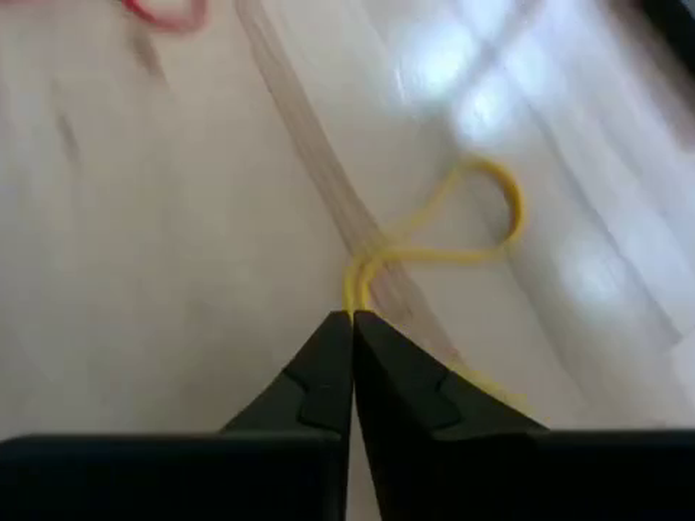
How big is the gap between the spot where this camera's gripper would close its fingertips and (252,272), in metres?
0.040

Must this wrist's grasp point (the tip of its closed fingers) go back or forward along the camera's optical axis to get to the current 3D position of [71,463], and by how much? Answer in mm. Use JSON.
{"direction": "back", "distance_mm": 77}

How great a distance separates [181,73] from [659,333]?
19.5 cm

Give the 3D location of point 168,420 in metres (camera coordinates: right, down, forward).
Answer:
(-0.043, 0.038, 0.110)

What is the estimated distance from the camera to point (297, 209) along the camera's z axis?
14.6 centimetres

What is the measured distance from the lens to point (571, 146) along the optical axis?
0.683 feet

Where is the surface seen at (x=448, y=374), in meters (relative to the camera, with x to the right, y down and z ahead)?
(0.016, 0.018, 0.077)

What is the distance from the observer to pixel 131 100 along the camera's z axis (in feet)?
0.454

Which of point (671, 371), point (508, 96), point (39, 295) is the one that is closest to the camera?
point (39, 295)

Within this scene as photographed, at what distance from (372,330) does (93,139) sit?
9.7 cm

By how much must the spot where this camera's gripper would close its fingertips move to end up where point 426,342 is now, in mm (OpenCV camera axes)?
(20, 7, 35)

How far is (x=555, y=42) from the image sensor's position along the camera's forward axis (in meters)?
0.237

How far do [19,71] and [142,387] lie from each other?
0.098 metres

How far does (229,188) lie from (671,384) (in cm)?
16.9

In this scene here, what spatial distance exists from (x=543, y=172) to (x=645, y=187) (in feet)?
0.184

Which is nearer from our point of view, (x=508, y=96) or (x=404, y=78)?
(x=404, y=78)

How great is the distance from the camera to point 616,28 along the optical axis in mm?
265

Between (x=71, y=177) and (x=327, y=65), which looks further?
(x=327, y=65)

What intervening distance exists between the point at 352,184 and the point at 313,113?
3.0 centimetres

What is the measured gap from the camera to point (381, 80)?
182 mm

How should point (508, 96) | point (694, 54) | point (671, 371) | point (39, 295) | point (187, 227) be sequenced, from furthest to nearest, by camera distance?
point (694, 54), point (508, 96), point (671, 371), point (187, 227), point (39, 295)

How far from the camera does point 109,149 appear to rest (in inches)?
5.11

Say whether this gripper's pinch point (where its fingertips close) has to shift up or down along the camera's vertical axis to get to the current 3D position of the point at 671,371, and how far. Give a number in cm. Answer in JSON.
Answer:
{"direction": "down", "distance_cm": 2.3}

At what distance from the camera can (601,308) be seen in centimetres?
17.7

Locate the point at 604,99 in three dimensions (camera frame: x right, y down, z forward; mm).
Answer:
(122, -77, 232)

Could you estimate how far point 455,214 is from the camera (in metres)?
0.169
